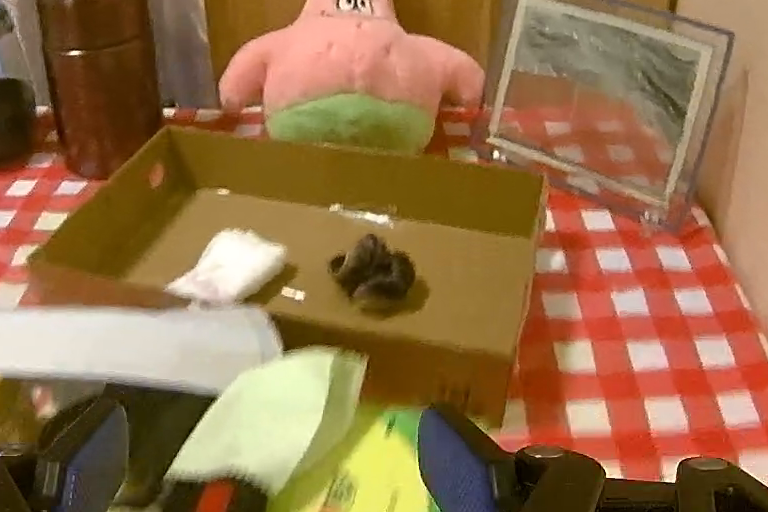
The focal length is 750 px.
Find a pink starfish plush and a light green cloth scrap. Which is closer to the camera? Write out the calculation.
Pink starfish plush: pixel (344, 76), depth ≈ 63.3 cm
Light green cloth scrap: pixel (288, 410), depth ≈ 32.6 cm
Compare the depths: 32.6 < 63.3
Closer to the camera: light green cloth scrap
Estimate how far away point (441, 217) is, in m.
0.609
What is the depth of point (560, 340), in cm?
49.5
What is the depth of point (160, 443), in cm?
34.9
